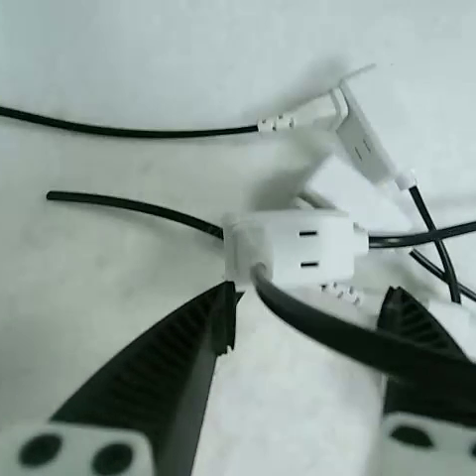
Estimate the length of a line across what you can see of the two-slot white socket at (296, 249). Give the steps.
Physical span ≈ 3.0 cm
Edges: (295, 209), (298, 285)
Span in pixels = √((298 - 295)² + (285 - 209)²) = 76 px
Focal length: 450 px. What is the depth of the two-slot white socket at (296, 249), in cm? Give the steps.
Distance from the camera = focal length · physical span / span in pixels = 450 · 3.0 / 76 = 17.8 cm
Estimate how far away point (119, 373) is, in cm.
9.6
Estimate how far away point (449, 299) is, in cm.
21.8
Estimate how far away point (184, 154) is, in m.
0.21
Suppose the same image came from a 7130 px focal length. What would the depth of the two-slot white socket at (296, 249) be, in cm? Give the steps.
Distance from the camera = focal length · physical span / span in pixels = 7130 · 3.0 / 76 = 281.4 cm
